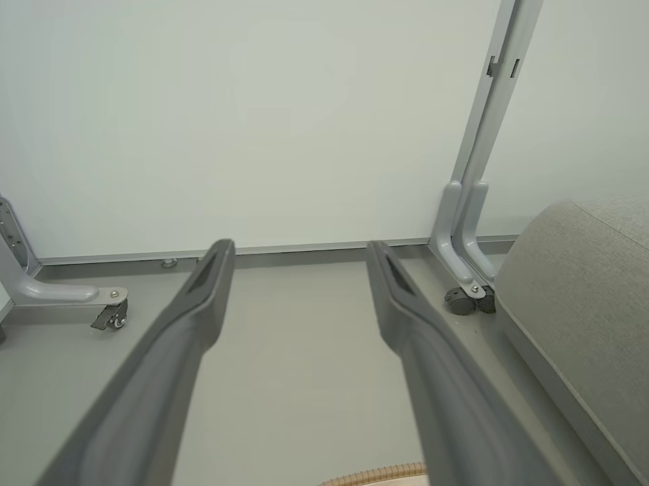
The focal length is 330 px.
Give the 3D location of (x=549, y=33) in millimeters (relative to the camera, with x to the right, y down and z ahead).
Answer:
(430, -402, 646)

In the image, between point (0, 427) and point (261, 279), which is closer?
point (0, 427)

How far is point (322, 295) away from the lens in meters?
0.785

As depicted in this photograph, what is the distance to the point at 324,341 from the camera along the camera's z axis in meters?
0.682

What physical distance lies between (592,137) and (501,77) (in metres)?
0.307

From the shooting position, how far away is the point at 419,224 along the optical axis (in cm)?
85.0

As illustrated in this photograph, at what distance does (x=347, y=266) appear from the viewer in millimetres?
880

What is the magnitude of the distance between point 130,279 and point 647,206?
3.206 feet

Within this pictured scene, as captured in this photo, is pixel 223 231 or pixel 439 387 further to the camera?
pixel 223 231

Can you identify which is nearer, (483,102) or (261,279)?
(483,102)

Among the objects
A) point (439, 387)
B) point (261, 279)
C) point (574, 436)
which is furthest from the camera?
point (261, 279)

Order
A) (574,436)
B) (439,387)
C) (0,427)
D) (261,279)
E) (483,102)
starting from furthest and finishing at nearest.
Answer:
(261,279)
(483,102)
(574,436)
(0,427)
(439,387)

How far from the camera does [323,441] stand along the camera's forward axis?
1.729ft

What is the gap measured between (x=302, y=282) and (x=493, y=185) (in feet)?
1.687

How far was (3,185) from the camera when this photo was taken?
1.872ft

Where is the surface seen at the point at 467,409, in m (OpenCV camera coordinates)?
(0.026, 0.031, 0.064)

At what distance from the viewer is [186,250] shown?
0.749 meters

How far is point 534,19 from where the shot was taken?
0.627m

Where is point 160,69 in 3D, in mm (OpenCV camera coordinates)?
(-280, -299, 532)

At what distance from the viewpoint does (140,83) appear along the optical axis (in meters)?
0.536

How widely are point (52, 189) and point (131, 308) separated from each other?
295 mm

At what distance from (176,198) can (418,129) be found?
1.722 feet

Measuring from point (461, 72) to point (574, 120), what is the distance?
0.318m
